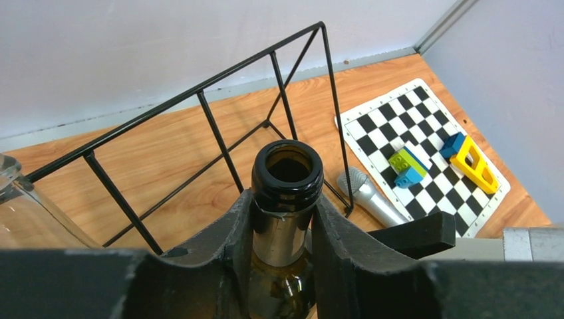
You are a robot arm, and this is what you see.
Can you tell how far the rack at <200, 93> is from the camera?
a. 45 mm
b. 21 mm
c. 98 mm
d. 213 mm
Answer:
d
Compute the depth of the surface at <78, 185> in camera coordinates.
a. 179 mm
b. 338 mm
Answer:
b
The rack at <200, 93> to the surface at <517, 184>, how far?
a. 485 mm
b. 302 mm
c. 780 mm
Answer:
c
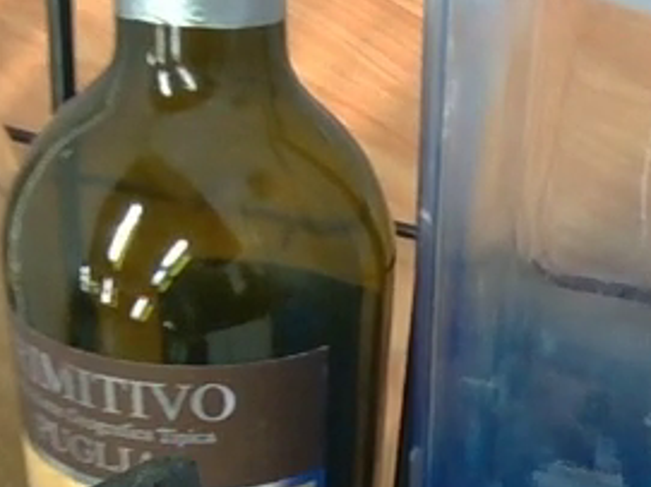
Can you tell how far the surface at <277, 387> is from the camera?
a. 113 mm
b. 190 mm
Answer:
b
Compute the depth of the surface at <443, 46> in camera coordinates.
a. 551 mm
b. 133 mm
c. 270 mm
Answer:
b
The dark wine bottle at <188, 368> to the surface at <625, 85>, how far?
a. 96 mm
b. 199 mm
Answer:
a
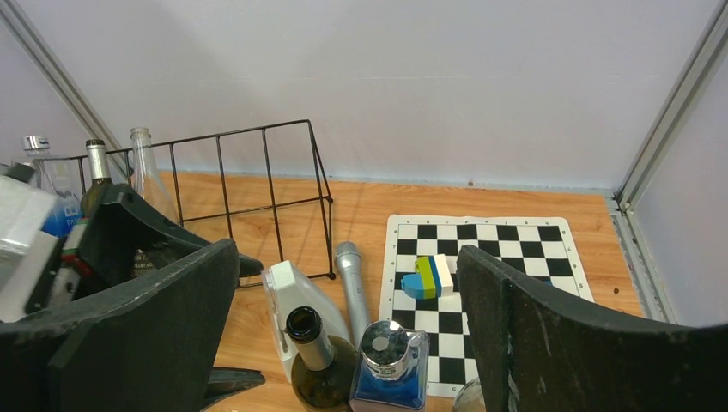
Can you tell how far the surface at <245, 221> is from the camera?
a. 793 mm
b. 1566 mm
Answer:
a
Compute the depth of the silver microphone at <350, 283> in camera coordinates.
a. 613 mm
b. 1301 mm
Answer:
a
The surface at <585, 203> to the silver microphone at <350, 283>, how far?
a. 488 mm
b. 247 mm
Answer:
a
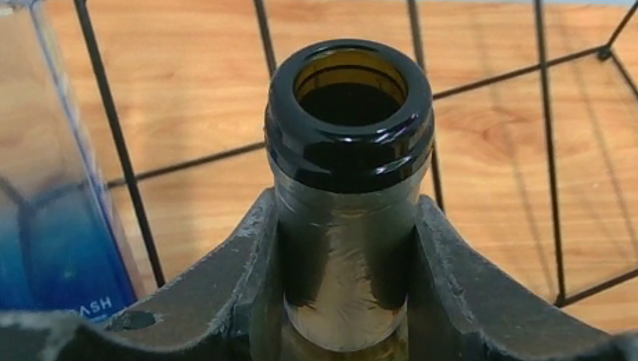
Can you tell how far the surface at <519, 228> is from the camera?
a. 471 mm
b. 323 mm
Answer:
a
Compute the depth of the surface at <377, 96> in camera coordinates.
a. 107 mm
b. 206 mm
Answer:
a
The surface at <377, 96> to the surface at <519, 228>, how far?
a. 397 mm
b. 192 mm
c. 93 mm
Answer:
a
